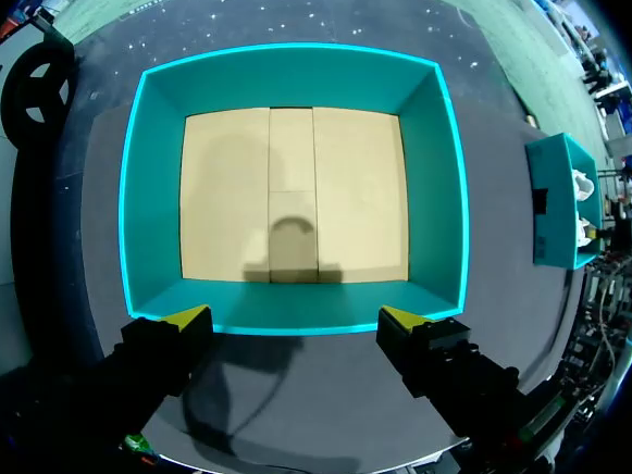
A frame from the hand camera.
proximity winner the spot at (417, 400) vs the spot at (281, 158) = spot at (281, 158)
the spot at (223, 310) / the spot at (417, 400) distance (cm) = 44.4
range to the spot at (450, 184) (cm) = 22.3
more remote of the spot at (181, 144) and the spot at (223, 310) = spot at (181, 144)
the spot at (176, 112)/the spot at (185, 389) farther from lens = spot at (185, 389)
measured distance the spot at (450, 184) to the spot at (185, 389) (cm) = 55.7
